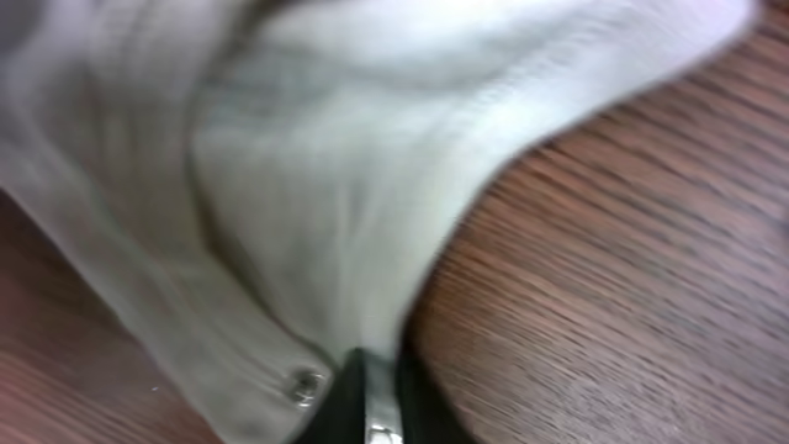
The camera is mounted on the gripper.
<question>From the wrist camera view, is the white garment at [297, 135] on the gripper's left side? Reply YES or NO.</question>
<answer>YES</answer>
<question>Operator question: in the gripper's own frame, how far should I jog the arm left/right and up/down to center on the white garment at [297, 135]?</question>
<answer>0.019m to the left, then 0.053m up</answer>
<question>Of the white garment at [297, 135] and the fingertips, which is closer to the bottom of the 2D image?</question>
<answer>the fingertips</answer>
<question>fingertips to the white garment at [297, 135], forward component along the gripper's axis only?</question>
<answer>0.012m</answer>
